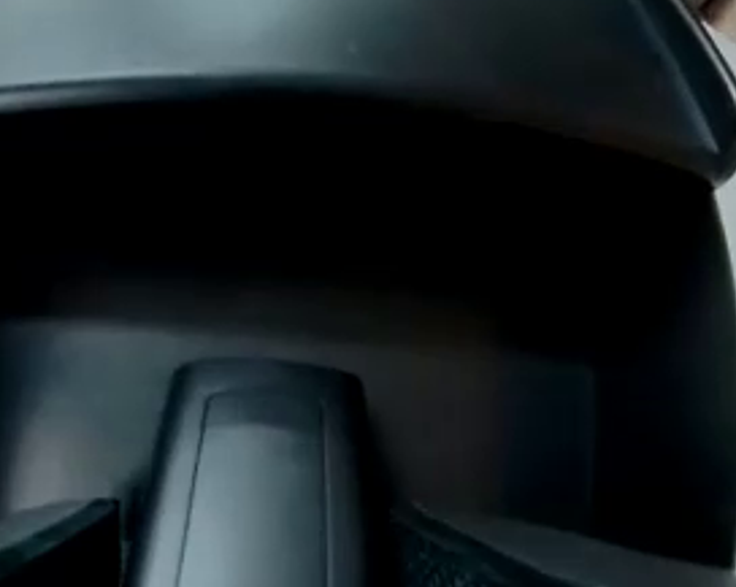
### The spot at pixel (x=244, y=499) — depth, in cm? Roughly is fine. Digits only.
7

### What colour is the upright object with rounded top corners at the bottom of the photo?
It is dark grey to black.

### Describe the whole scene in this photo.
A smooth, dark panel with a curved lower edge spans the top, above a deeply shadowed hollow. Below it, a dark upright piece with rounded top corners and an inset panel rises from the bottom edge, with dark angled surfaces on either side. A thin strip of pale background shows at the right edge.

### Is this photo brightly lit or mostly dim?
Mostly dim

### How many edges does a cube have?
Twelve

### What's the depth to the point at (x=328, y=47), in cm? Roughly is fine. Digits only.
8

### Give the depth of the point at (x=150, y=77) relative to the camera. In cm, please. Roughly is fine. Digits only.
7

